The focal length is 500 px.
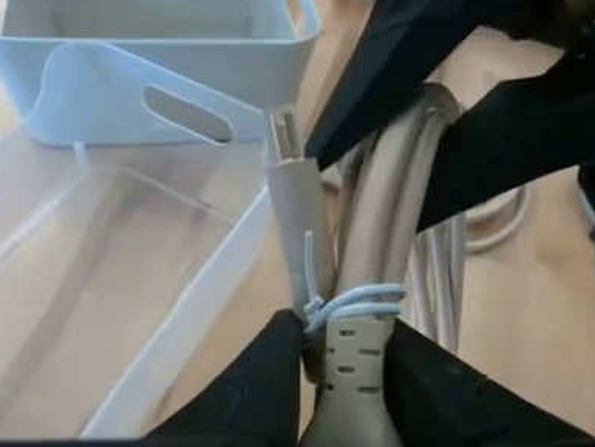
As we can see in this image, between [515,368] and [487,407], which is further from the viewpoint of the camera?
[515,368]

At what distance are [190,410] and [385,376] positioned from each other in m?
0.04

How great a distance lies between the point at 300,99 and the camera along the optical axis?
1.296 feet

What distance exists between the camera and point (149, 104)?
0.968 feet

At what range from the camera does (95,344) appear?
248mm

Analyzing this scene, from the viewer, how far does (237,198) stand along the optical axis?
0.32m

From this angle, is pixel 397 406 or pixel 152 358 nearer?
pixel 397 406

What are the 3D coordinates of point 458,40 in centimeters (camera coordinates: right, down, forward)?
(3.3, -3.8, 10.6)

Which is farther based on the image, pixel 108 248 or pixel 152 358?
pixel 108 248

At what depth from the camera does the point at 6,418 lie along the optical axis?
22.1cm

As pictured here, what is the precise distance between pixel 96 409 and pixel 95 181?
0.466 ft

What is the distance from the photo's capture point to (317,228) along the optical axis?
3.92 inches

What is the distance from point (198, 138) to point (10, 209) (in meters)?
0.12

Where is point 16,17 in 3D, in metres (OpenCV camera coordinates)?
(-0.190, -0.139, 0.342)

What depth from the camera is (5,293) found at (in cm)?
25.7

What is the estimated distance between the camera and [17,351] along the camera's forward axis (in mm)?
240

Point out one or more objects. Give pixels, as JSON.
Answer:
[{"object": "white tie", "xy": [345, 310]}]
